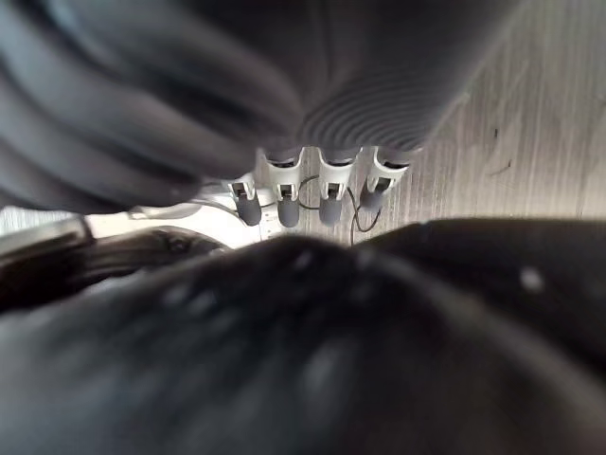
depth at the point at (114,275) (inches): 5.3
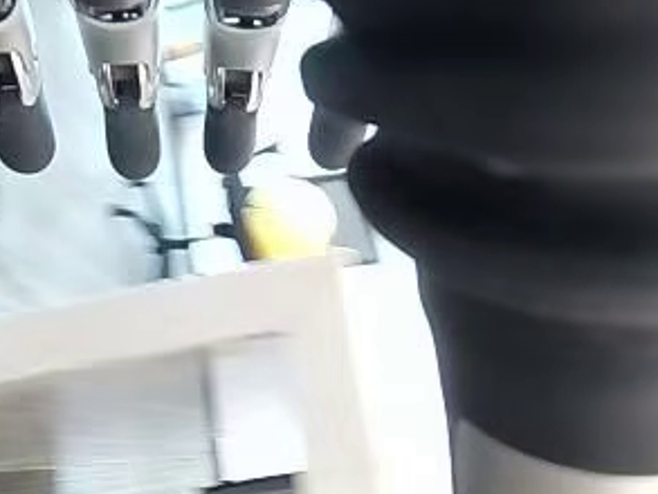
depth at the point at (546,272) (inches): 2.7
